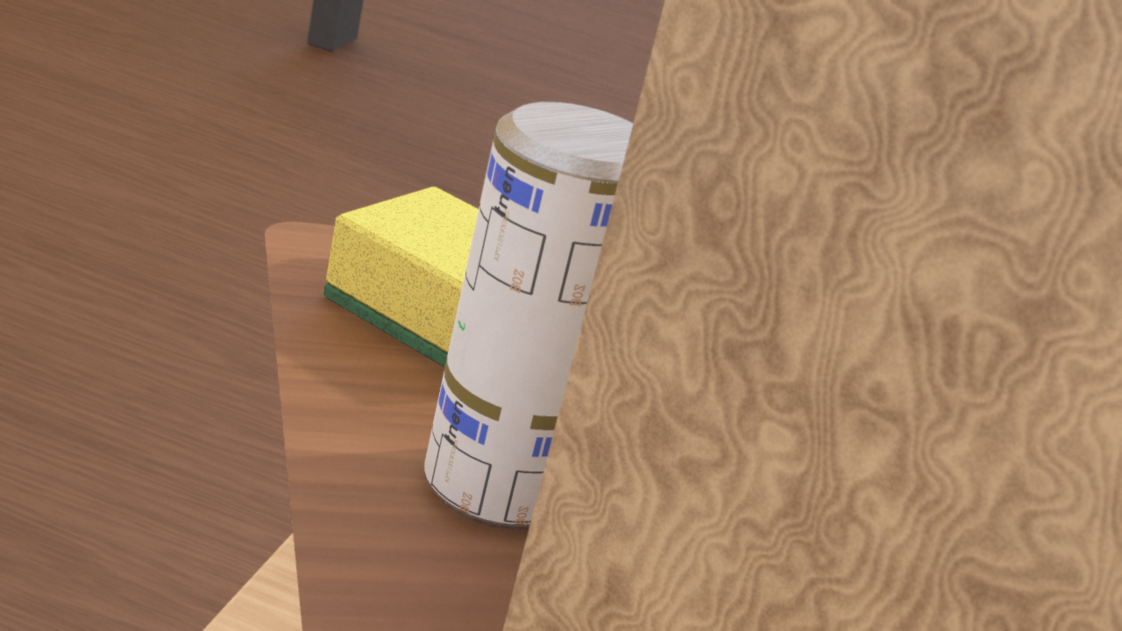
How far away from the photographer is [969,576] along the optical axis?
0.901ft

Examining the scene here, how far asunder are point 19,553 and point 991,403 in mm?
1444

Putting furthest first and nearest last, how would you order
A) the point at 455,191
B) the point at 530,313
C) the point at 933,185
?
the point at 455,191, the point at 530,313, the point at 933,185

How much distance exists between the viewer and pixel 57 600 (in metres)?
1.496

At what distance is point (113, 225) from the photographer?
2214 mm

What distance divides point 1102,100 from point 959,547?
0.085m

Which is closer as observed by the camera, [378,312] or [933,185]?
[933,185]

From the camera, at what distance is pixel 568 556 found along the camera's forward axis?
0.356m

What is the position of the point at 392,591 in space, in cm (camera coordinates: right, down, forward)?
(-5.1, 8.4, 46.1)

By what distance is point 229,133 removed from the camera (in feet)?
8.538

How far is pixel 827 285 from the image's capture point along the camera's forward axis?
287mm

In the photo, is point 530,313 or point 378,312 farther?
point 378,312

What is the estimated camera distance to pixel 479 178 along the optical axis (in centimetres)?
267.1

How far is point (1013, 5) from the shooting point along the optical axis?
0.819 feet

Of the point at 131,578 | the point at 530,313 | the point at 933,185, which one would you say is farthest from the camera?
the point at 131,578

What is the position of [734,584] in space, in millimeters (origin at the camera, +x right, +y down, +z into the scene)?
(36, 57, 318)

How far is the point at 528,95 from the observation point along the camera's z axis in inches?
122.35

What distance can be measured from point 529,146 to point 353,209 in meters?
2.031

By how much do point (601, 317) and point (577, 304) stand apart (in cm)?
12.6

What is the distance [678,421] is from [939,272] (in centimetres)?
7.5

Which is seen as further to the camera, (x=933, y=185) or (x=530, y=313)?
(x=530, y=313)

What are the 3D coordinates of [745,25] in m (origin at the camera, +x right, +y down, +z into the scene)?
(0.036, -0.056, 0.291)

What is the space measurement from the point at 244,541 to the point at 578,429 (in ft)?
4.458
